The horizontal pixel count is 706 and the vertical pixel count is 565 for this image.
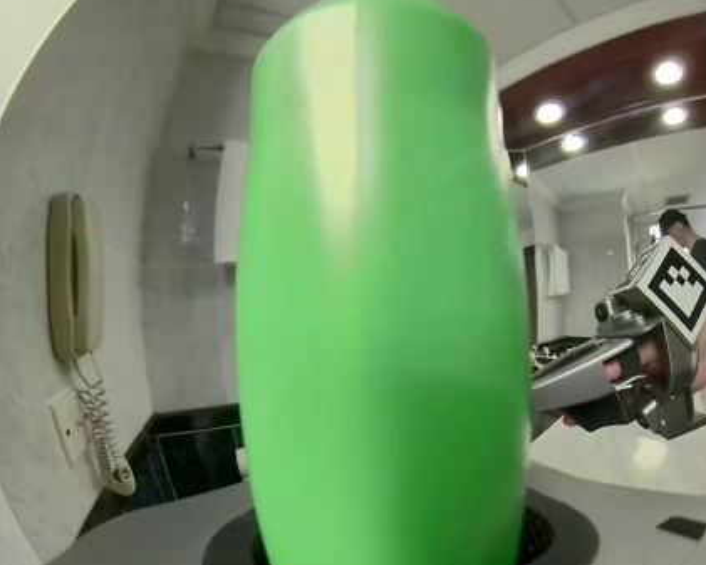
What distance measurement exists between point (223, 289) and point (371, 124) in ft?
2.50

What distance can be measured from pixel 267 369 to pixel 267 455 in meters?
0.02

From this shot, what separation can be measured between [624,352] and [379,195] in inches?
8.23

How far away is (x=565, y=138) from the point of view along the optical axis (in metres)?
0.89

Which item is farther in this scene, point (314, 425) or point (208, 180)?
point (208, 180)

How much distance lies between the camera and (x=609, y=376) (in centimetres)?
11.5

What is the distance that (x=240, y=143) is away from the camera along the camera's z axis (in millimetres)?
703

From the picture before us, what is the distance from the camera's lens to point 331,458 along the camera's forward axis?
0.04m

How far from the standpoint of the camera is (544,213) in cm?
182.9

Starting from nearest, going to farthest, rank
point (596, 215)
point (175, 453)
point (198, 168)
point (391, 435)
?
point (391, 435)
point (175, 453)
point (198, 168)
point (596, 215)

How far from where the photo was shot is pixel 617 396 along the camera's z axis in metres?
0.13

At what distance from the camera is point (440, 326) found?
0.05 meters

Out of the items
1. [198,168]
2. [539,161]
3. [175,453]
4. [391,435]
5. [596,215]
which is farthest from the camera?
[596,215]

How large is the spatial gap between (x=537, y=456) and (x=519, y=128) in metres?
1.30

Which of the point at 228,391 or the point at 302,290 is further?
the point at 228,391

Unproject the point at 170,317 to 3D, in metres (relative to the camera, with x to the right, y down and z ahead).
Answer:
(-0.511, 0.080, 0.641)

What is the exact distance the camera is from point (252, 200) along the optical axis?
0.07 m

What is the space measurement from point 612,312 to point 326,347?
254mm

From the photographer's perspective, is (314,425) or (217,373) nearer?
(314,425)

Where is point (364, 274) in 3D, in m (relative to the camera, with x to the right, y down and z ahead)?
(0.002, -0.002, 0.049)

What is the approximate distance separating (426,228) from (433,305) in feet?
0.05

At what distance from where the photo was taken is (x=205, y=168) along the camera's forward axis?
72.5 cm

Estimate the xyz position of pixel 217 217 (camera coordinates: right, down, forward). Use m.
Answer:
(-0.360, -0.179, 0.653)
